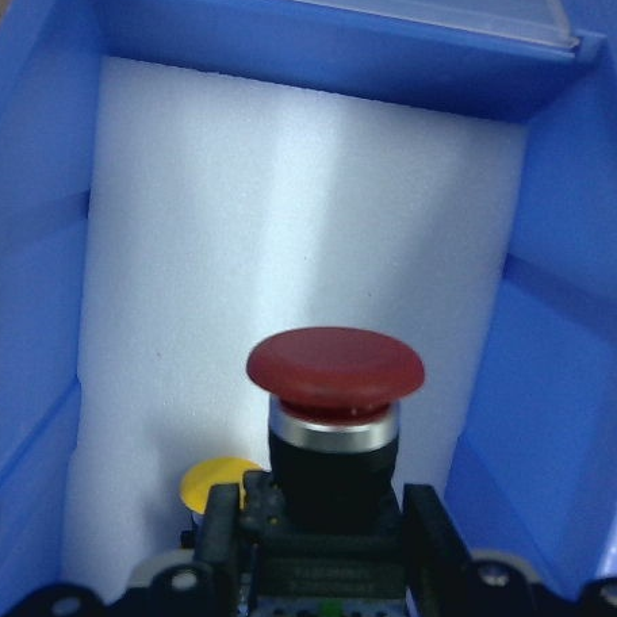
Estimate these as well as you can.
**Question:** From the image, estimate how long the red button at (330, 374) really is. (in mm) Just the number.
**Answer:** 40

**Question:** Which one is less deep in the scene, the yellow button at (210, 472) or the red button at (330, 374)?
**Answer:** red button

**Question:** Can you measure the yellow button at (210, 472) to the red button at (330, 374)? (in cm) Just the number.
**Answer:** 15.2

